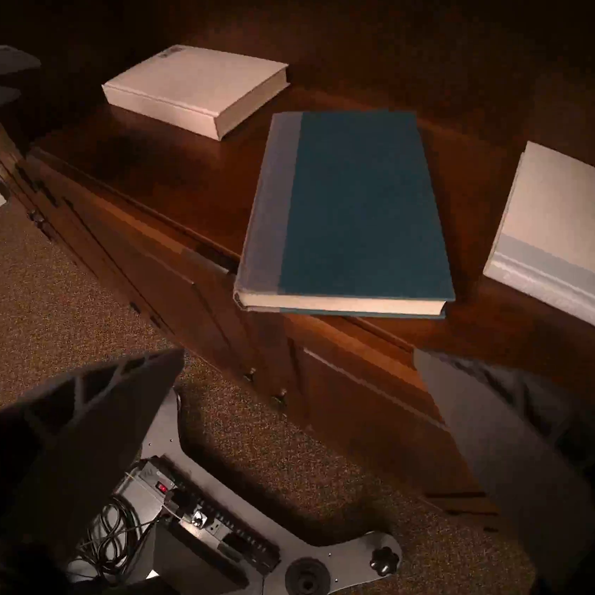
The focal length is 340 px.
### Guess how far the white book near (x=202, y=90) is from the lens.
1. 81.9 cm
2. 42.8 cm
2.

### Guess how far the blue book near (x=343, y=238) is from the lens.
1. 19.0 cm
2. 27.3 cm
2.

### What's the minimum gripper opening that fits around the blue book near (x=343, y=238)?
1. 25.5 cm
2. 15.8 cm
2.

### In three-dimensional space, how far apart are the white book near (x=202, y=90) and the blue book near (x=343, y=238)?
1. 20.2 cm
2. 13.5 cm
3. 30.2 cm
3.

